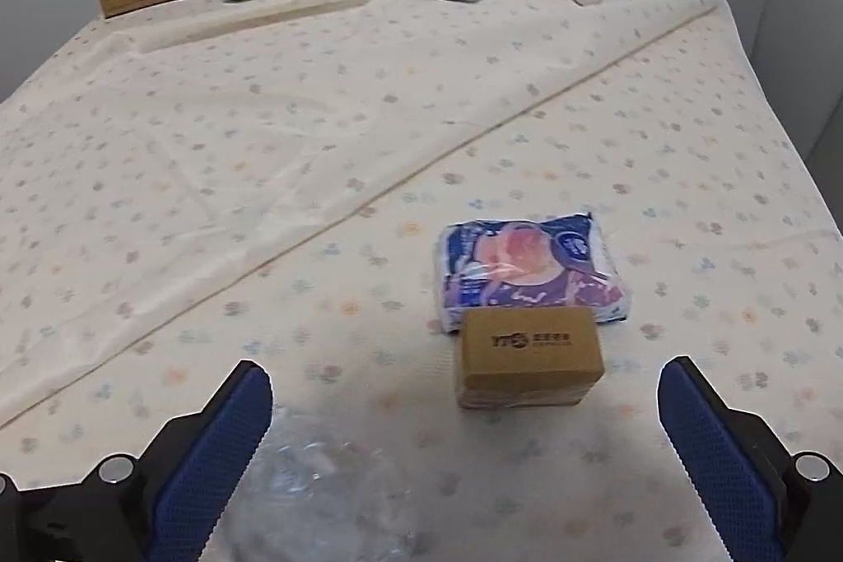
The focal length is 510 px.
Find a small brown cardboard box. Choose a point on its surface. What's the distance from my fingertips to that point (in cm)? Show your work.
Where the fingertips would meet: at (460, 357), depth ≈ 13.1 cm
Small brown cardboard box: at (519, 357), depth ≈ 15.4 cm
Forward = object depth - fingertip depth = 15.4 - 13.1 = 2.3 cm
Right of the fingertips ≈ 1.8 cm
Down from the fingertips ≈ 0.7 cm
Distance = √(forward² + right² + down²) = √(2.3² + 1.8² + 0.7²) = 3.0 cm
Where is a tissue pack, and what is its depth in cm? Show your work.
Pixel: (491, 264)
Edges: (438, 278), (613, 266)
Apparent size = √((613 - 438)² + (278 - 266)²) = 175 px
Actual size ≈ 7.0 cm
Depth = focal length × actual size / apparent size = 510 × 7.0 / 175 = 20.4 cm
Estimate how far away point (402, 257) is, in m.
0.221
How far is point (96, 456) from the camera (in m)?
0.147
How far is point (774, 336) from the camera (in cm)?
19.4
